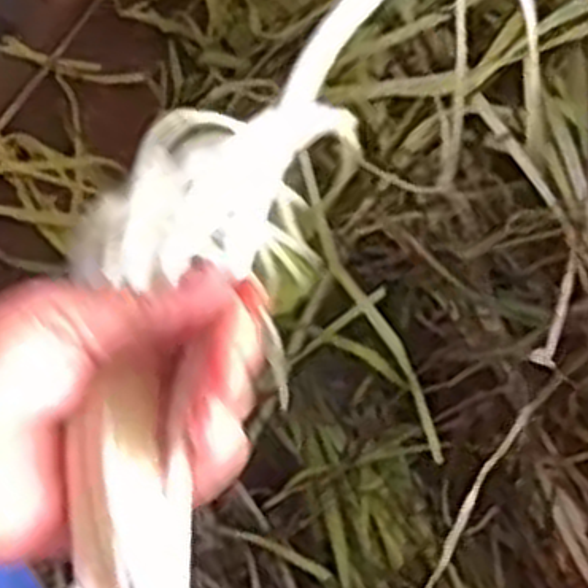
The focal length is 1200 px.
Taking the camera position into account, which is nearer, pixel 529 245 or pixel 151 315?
pixel 151 315

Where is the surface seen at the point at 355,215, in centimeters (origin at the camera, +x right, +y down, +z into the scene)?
(3.1, -4.0, 63.2)

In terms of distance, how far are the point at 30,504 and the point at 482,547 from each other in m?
0.310

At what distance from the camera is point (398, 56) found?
2.092ft

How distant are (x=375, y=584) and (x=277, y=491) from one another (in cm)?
7.4

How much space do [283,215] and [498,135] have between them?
0.358 ft

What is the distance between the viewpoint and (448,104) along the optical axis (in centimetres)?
58.9

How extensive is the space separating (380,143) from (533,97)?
0.307ft

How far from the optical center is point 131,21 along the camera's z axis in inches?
33.55

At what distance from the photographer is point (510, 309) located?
58.4 centimetres

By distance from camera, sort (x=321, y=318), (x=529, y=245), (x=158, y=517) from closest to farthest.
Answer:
(x=158, y=517) < (x=529, y=245) < (x=321, y=318)

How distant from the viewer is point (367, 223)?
628mm

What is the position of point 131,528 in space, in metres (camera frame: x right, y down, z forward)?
(-0.049, 0.071, 0.358)

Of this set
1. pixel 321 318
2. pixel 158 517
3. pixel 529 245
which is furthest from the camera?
pixel 321 318

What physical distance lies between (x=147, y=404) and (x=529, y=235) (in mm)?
250

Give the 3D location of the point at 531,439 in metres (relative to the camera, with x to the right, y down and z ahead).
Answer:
(0.111, 0.068, 0.573)

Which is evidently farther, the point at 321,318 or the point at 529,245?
the point at 321,318

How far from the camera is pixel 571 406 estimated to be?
22.10 inches

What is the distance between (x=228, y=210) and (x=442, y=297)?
0.222 meters

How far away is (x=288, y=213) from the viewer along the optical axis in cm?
55.9

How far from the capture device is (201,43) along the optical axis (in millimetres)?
837

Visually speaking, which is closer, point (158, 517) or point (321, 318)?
point (158, 517)

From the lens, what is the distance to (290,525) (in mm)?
645
